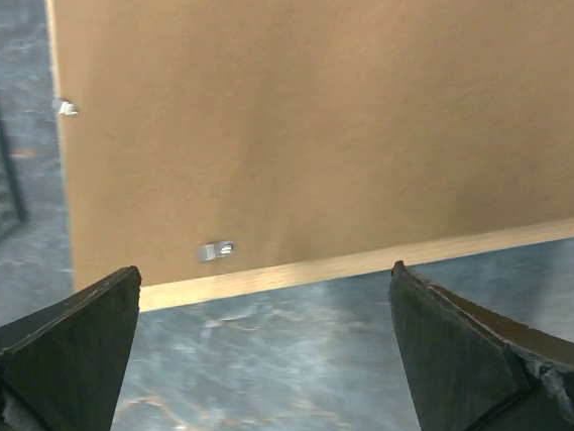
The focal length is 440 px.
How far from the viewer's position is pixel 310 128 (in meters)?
0.203

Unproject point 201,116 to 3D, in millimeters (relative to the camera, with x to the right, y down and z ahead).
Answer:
(-45, -52, 230)

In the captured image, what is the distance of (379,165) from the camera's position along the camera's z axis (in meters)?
0.188

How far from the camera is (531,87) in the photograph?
0.167 metres

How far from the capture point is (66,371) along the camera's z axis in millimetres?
91

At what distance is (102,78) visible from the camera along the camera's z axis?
0.862ft

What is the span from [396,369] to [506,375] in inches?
5.06

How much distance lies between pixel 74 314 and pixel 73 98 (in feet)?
0.720

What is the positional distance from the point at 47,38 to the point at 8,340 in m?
0.314

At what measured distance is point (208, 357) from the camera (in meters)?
0.242

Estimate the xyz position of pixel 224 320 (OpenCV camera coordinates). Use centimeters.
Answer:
(-3.5, 5.8, 23.9)

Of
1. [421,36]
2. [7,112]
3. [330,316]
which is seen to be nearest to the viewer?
[421,36]

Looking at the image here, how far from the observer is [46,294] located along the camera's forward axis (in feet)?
0.998

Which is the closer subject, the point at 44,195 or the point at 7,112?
the point at 44,195

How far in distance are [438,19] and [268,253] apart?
12.4 centimetres

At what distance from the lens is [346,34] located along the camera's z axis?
19.9cm

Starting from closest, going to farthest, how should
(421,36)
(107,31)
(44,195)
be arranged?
(421,36) < (107,31) < (44,195)

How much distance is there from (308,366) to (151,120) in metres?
0.158

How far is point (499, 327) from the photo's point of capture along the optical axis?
92 millimetres

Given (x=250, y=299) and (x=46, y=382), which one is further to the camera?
(x=250, y=299)

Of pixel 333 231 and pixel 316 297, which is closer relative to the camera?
pixel 333 231

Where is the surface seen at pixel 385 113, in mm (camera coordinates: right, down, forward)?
(42, -43, 189)

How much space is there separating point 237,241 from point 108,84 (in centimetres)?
13.3
